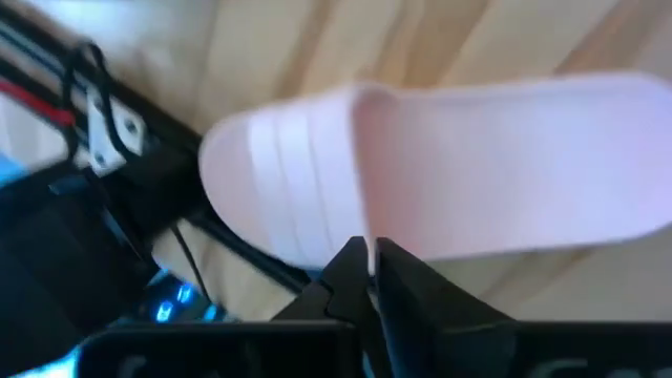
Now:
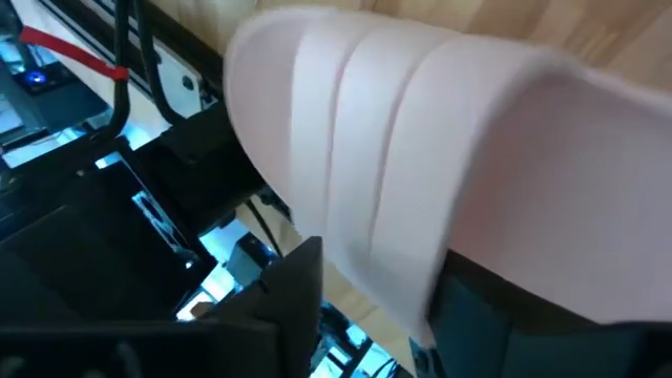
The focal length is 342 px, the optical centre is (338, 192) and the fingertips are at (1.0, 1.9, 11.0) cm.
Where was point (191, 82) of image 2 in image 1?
[135, 125]
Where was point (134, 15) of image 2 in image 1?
[94, 79]
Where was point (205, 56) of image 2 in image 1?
[147, 106]
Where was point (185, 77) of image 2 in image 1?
[129, 121]
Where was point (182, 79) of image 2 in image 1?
[125, 122]
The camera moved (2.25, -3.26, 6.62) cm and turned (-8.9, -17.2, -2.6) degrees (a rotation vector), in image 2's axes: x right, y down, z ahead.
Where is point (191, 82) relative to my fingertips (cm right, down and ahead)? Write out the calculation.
Match in image 1: (135, 125)
Lens distortion: small
With the camera's turn undone = (135, 125) rotated by (8.9, 17.2, 2.6) degrees = (255, 73)
Shift in x = 255 − 191 = 64 px
Pixels from centre = 255 − 338 = -83 px
Depth = (focal length × move right − pixels from centre × move ahead) ÷ shift = (342 × 2.25 − (-83) × 6.62) ÷ 64 = (769.5 − (-549.46)) ÷ 64 = 1318.96 ÷ 64 = 20.6 cm
Right of the camera ≈ -9.0 cm
Down from the camera ≈ -6.7 cm
Offset = (right, down, depth) − fingertips = (-9.0, -6.7, 20.6) − (1.0, 1.9, 11.0) = (-10.0, -8.6, 9.6) cm
If I closed now, would that point be between the fingertips? no
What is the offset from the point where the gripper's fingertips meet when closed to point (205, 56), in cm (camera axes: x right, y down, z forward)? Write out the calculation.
Match in image 1: (147, 106)
Lens distortion: small
With the camera's turn undone = (147, 106) rotated by (8.9, 17.2, 2.6) degrees = (264, 54)
Shift in x = 264 − 205 = 59 px
Pixels from centre = 264 − 338 = -74 px
Depth = (focal length × move right − pixels from centre × move ahead) ÷ shift = (342 × 2.25 − (-74) × 6.62) ÷ 59 = (769.5 − (-489.88)) ÷ 59 = 1259.38 ÷ 59 = 21.3 cm
Right of the camera ≈ -8.5 cm
Down from the camera ≈ -8.6 cm
Offset = (right, down, depth) − fingertips = (-8.5, -8.6, 21.3) − (1.0, 1.9, 11.0) = (-9.5, -10.5, 10.3) cm
If I closed now, would that point be between the fingertips? no
